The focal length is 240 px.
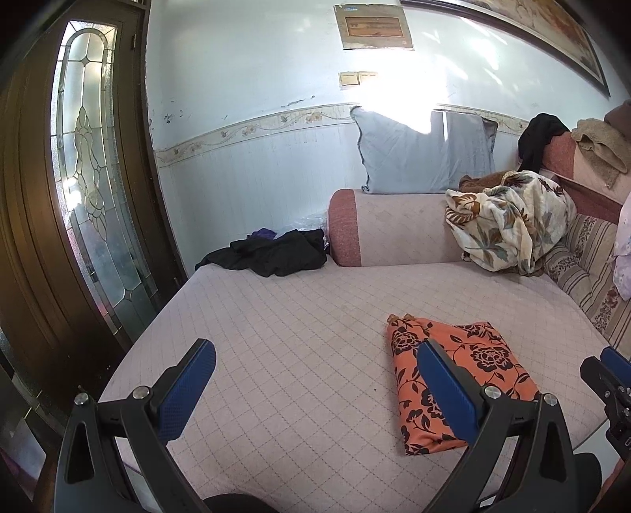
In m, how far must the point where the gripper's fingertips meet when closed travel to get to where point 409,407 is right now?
0.26

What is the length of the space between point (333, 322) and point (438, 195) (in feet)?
2.17

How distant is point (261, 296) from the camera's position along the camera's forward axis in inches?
27.36

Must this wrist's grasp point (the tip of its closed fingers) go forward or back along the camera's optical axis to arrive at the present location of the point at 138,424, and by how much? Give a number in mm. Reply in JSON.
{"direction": "back", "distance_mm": 84}

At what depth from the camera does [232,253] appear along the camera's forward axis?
0.92 m

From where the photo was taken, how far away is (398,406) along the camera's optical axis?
34.0cm

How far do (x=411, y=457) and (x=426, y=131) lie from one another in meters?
1.04

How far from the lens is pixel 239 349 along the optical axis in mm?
506

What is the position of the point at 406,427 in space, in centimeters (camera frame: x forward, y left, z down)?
(26.7, -12.8, 21.9)

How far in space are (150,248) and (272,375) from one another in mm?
973

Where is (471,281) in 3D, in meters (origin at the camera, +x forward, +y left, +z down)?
(0.633, -0.484, 0.035)

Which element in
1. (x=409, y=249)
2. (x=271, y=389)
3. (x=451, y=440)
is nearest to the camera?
(x=451, y=440)

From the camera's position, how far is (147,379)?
41.4 cm

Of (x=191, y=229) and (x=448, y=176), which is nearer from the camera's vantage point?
(x=448, y=176)

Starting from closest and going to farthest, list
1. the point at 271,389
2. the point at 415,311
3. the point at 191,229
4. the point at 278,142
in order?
the point at 271,389, the point at 415,311, the point at 278,142, the point at 191,229

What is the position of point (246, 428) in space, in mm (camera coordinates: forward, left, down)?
(325, 112, 260)

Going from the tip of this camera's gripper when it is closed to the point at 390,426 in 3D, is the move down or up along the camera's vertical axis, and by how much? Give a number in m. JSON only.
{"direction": "down", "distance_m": 0.210}

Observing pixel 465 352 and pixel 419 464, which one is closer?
pixel 419 464

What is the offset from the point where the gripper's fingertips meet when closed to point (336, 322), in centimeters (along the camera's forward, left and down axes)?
(43.4, -5.4, 8.9)

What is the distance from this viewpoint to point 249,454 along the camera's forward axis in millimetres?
282

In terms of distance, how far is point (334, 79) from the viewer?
817mm

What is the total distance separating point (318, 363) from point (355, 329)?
129 millimetres

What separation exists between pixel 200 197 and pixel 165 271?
436 millimetres

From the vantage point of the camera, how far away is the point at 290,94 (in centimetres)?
86.8

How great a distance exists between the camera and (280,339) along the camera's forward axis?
528mm

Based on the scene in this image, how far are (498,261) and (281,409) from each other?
730 mm

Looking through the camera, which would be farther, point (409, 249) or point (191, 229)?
point (191, 229)
